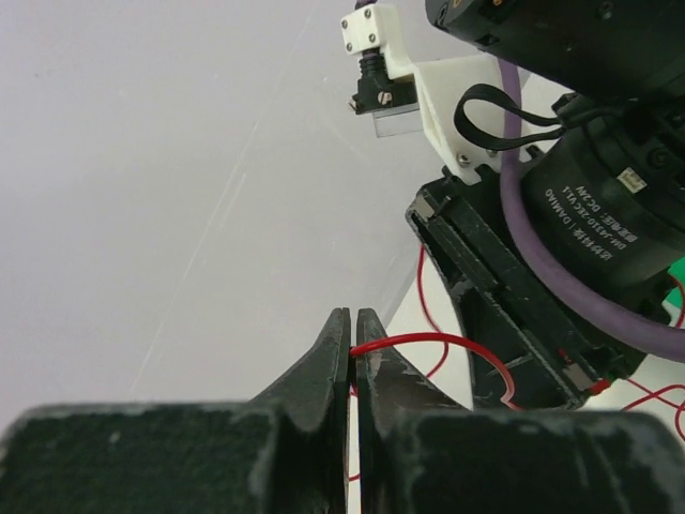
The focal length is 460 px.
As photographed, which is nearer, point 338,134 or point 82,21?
point 82,21

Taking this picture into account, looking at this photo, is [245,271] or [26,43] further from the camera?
[245,271]

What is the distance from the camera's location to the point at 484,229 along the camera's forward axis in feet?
0.526

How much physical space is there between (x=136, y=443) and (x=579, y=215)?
5.54 inches

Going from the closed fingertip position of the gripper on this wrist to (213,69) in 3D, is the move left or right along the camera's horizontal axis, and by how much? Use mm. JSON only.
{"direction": "left", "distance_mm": 112}

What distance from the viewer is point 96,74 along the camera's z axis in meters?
0.357

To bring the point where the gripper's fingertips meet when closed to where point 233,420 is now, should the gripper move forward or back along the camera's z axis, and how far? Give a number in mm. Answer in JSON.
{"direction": "back", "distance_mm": 116}

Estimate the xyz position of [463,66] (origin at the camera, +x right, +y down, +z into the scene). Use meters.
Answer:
(0.052, -0.081, 0.194)

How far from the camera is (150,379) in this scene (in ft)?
1.548

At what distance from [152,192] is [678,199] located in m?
0.386

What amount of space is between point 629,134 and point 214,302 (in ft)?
1.362

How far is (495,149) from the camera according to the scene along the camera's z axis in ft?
0.563

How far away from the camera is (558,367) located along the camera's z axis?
0.514 feet

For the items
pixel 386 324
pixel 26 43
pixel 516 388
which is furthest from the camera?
pixel 386 324

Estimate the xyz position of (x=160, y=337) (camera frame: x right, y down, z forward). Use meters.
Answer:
(-0.179, 0.079, 0.460)

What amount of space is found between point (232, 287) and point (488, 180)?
1.157 feet

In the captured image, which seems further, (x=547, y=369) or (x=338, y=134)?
(x=338, y=134)

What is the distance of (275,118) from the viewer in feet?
1.408

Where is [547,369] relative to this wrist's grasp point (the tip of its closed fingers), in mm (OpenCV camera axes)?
(70, 22, 14)

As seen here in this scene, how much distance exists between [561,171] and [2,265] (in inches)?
16.31

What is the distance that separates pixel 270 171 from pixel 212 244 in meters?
0.089

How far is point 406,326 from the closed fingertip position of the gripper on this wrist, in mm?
394

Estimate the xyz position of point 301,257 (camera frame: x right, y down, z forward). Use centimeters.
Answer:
(-4.4, 0.1, 49.8)

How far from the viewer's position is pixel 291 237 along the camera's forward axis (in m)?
0.484

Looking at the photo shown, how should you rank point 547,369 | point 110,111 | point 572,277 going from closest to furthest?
1. point 572,277
2. point 547,369
3. point 110,111

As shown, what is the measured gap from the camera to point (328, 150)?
464 millimetres

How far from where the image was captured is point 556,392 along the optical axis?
0.542ft
